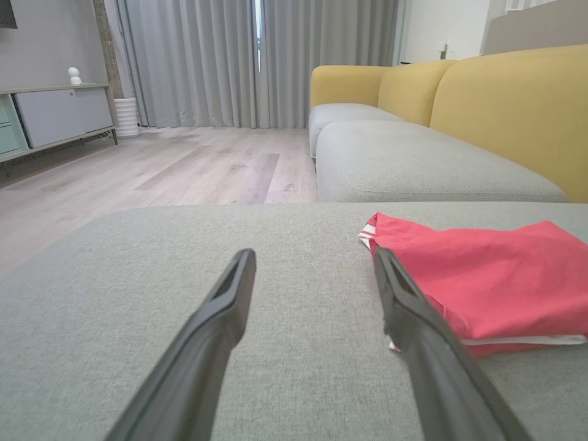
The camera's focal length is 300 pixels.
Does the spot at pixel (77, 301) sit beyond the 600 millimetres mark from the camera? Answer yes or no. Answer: No.
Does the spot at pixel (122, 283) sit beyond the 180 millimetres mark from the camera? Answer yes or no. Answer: Yes.
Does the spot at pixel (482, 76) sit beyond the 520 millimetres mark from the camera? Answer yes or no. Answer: Yes.
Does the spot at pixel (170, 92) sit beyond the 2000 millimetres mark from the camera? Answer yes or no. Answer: Yes.
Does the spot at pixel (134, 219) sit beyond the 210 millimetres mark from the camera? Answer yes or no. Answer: Yes.
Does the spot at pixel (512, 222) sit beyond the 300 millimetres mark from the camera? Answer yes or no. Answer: Yes.
